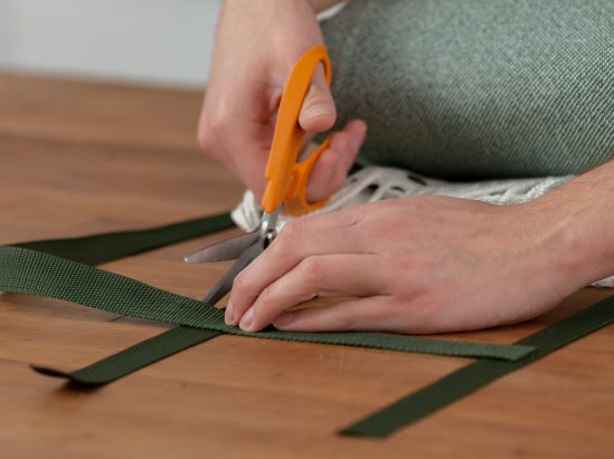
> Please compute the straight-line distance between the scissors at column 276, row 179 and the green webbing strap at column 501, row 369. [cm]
About 20.6 centimeters.
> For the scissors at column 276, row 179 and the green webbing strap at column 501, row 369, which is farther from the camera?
It would be the scissors.
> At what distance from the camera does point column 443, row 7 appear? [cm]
It's roughly 121.9 centimeters from the lens.
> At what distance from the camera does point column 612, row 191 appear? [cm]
Somewhere near 96.6 centimeters.
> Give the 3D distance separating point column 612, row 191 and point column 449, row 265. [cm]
10.0 centimeters
